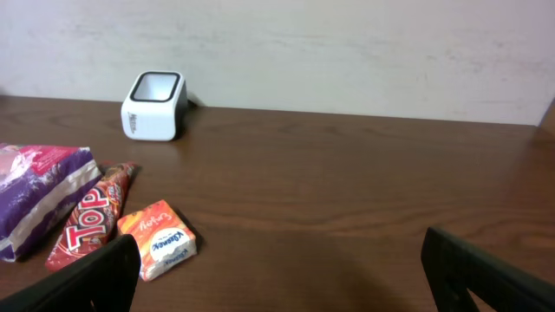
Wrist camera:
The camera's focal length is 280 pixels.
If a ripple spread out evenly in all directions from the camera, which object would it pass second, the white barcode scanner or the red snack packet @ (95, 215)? the white barcode scanner
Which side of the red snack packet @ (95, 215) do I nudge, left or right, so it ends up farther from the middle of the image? right
